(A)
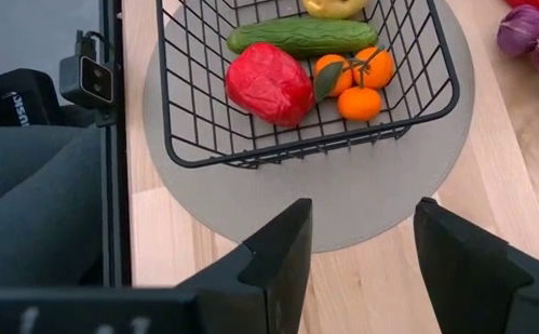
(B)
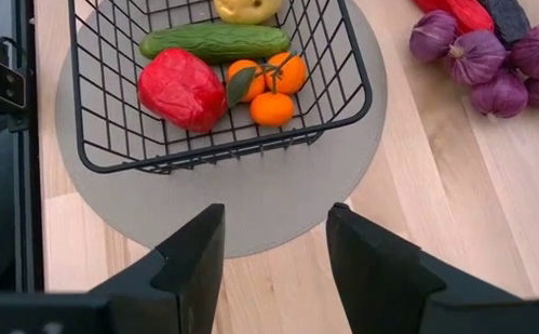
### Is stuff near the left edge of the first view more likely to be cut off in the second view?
Yes

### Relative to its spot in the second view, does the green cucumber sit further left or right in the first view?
Right

